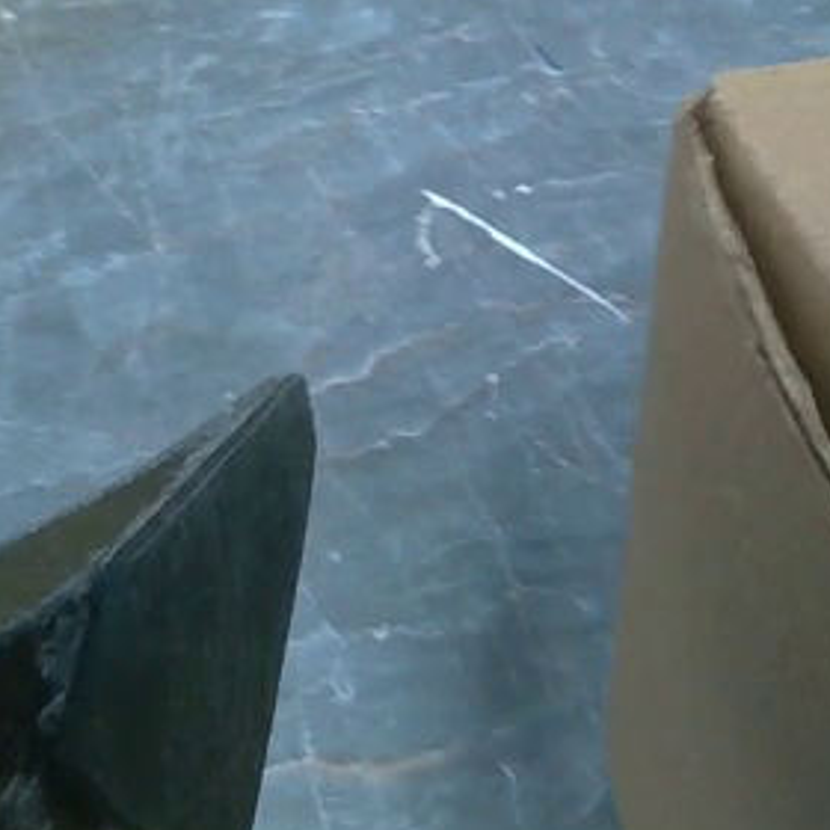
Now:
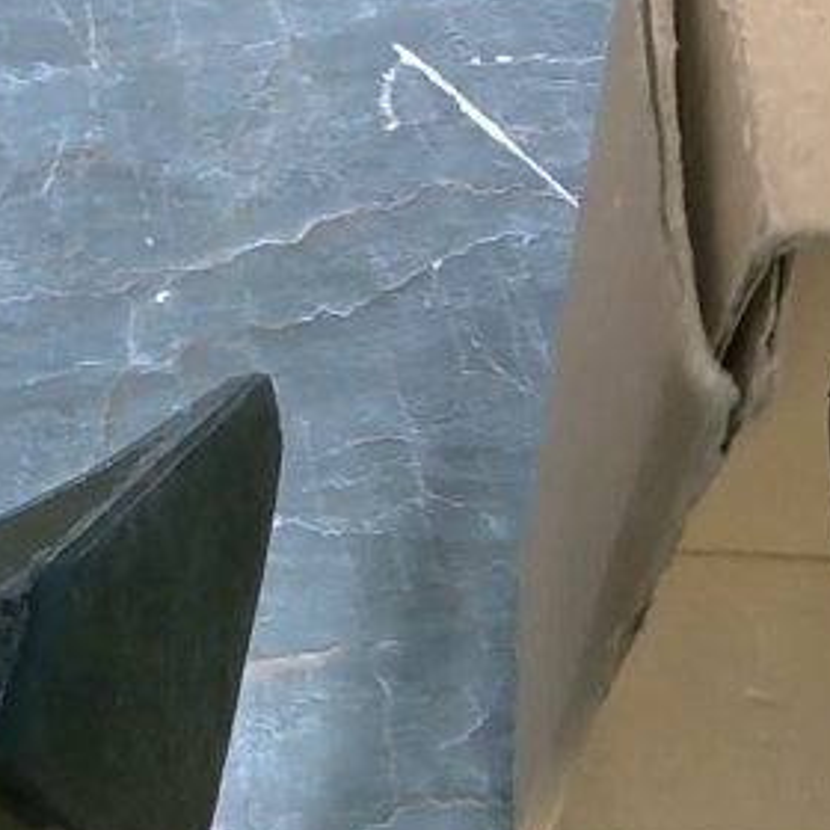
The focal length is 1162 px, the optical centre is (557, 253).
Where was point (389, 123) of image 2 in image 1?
[430, 259]
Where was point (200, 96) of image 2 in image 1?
[257, 261]
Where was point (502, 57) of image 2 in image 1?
[521, 187]
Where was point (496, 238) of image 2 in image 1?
[543, 346]
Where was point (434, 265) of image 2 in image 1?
[491, 379]
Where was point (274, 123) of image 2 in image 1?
[326, 275]
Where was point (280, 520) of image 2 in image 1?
[386, 631]
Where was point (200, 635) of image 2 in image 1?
on the gripper
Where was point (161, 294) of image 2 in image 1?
hidden
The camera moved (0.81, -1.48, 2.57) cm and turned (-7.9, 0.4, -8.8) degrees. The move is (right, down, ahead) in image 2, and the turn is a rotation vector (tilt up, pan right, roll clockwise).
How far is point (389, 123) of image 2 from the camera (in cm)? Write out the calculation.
In image 1: (430, 259)
Lens distortion: small
Without the rotation = (430, 259) rotated by (7.9, -0.4, 8.8) degrees = (433, 78)
Shift in y = 78 − 123 = -45 px
Pixels from centre = 78 − 253 = -175 px
Depth = (focal length × move down − pixels from centre × move ahead) / shift = (1162 × (-1.48) − (-175) × 2.57) / (-45) = (-1719.76 − (-449.75)) / (-45) = -1270.01 / (-45) = 28.2 cm
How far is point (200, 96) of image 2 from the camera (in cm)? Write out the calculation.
In image 1: (257, 261)
Lens distortion: small
Without the rotation = (257, 261) rotated by (7.9, -0.4, 8.8) degrees = (260, 53)
Shift in x = 260 − 200 = 60 px
Pixels from centre = 260 − 557 = -297 px
Depth = (focal length × move right − pixels from centre × move ahead) / shift = (1162 × 0.81 − (-297) × 2.57) / 60 = (941.22 − (-763.29)) / 60 = 1704.51 / 60 = 28.4 cm
